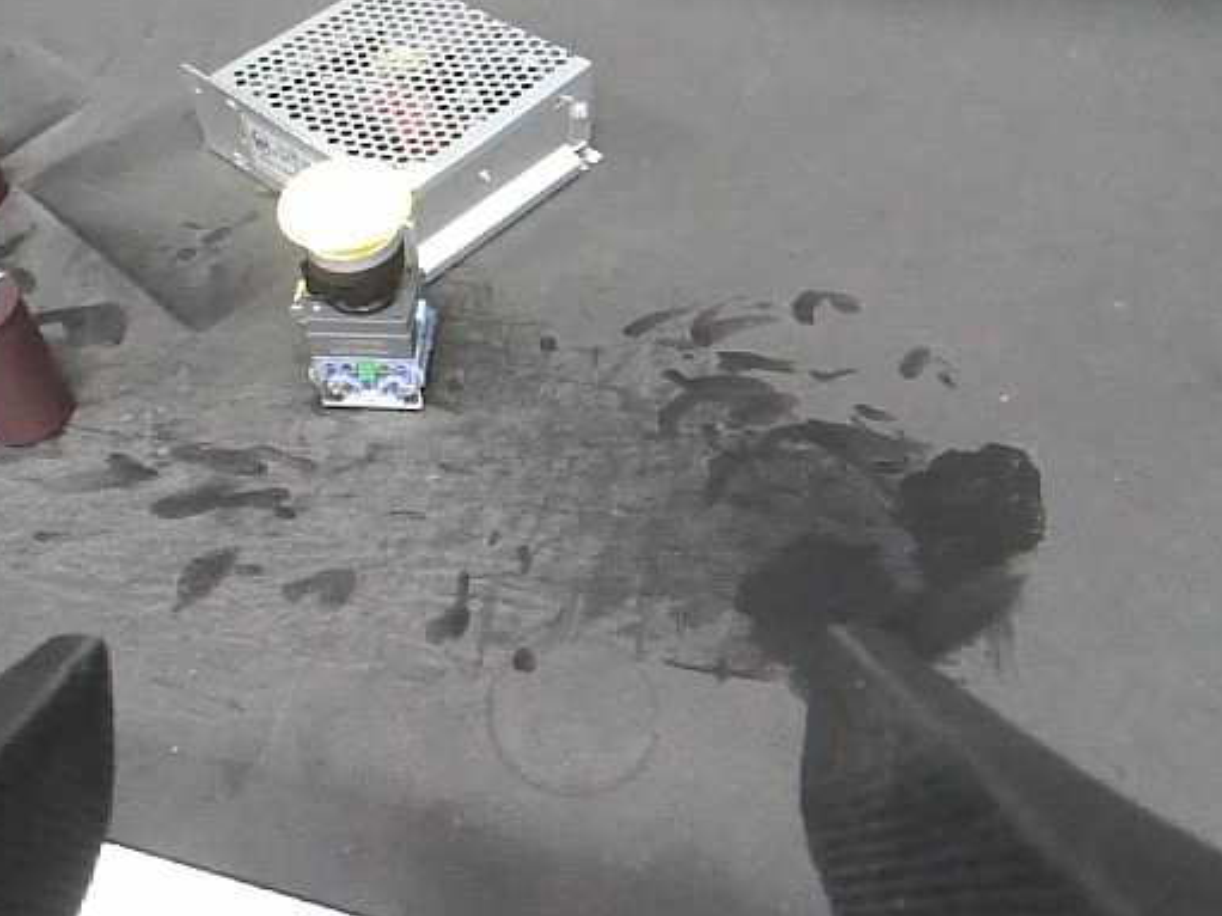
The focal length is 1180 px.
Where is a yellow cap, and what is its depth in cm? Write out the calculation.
Position in the image: (345, 206)
Edge pixels: (278, 205), (412, 205)
Apparent size = 412 − 278 = 134 px
True size ≈ 3.8 cm
Distance from the camera = focal length × true size / apparent size = 1180 × 3.8 / 134 = 33.5 cm
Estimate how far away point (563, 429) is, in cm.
37.1
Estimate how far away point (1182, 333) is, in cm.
37.7
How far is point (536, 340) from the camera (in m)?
0.397
